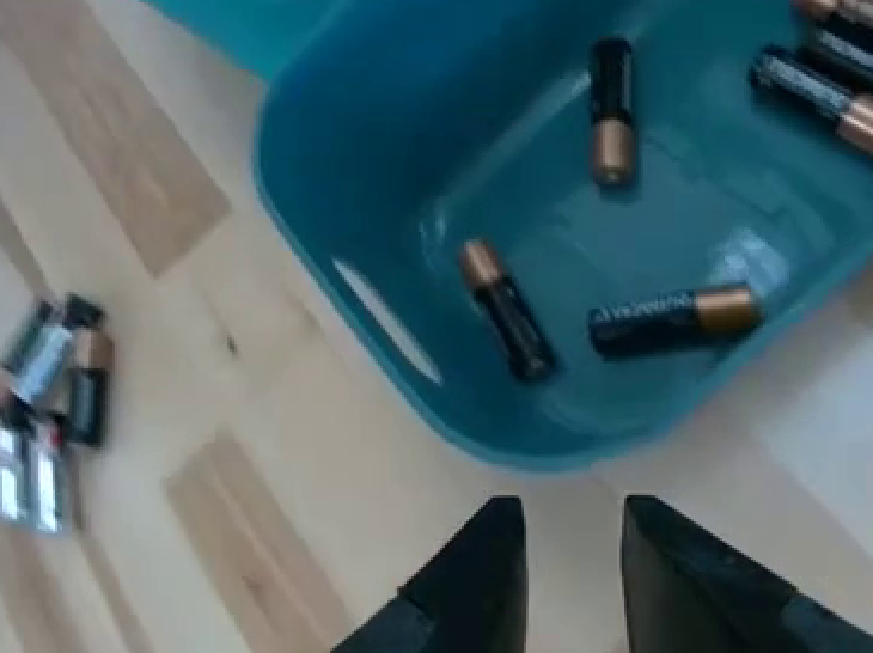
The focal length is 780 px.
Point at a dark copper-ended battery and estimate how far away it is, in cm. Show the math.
Pixel: (692, 319)
Edge pixels: (592, 334), (759, 308)
Size in the image = √((759 - 592)² + (334 - 308)²) = 169 px
True size ≈ 4.9 cm
Depth = focal length × true size / size in the image = 780 × 4.9 / 169 = 22.6 cm
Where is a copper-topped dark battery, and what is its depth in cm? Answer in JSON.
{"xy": [862, 118], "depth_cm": 22.3}
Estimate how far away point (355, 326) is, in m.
0.187
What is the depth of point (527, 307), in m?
0.259
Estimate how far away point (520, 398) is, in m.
0.249
